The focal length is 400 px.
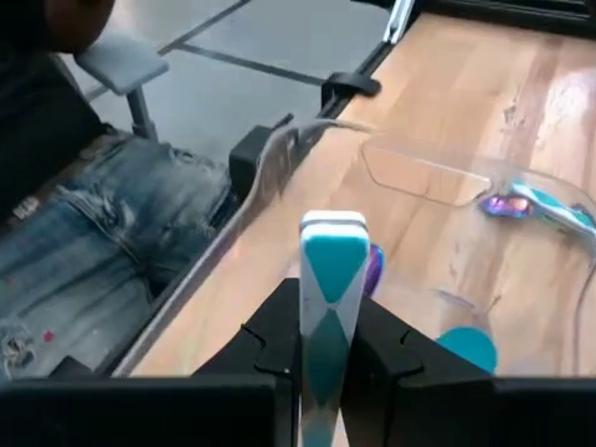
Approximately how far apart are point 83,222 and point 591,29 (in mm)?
701

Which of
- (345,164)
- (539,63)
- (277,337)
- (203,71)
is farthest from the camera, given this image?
(203,71)

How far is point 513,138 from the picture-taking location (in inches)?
15.79

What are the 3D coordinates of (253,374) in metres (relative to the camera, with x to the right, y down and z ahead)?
(-0.007, 0.022, 0.058)

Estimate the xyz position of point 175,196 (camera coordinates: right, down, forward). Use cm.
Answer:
(-18.3, -4.0, 58.7)

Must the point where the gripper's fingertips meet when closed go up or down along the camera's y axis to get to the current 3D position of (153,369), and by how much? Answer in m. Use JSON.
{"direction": "down", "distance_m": 0.075}

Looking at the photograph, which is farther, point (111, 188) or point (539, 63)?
point (111, 188)

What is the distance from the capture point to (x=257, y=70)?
2197 mm

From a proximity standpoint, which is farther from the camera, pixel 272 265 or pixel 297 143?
pixel 297 143

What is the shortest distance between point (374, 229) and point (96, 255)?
0.390m

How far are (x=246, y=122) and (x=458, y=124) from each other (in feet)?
5.146

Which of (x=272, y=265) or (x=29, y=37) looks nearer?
(x=272, y=265)

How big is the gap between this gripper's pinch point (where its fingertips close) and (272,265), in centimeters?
19.6

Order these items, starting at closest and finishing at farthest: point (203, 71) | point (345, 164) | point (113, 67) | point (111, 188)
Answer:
point (345, 164), point (111, 188), point (113, 67), point (203, 71)

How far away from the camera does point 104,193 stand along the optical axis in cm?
54.6

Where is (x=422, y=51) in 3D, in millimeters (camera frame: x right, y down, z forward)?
(157, -218, 518)

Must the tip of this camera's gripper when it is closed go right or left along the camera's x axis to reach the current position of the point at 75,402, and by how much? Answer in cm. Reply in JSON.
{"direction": "left", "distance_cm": 2.3}

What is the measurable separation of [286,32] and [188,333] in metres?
2.543

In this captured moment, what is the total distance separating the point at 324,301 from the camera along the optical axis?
71 millimetres

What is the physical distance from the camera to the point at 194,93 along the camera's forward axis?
2045 mm

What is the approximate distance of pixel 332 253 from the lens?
0.067m

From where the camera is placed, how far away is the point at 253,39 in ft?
7.998

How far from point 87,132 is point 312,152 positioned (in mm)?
417

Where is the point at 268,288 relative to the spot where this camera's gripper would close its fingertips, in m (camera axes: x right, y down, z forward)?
(-0.025, 0.028, 0.181)

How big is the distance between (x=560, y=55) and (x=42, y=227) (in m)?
0.693

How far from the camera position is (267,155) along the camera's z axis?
31.1 cm

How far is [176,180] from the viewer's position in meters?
0.598
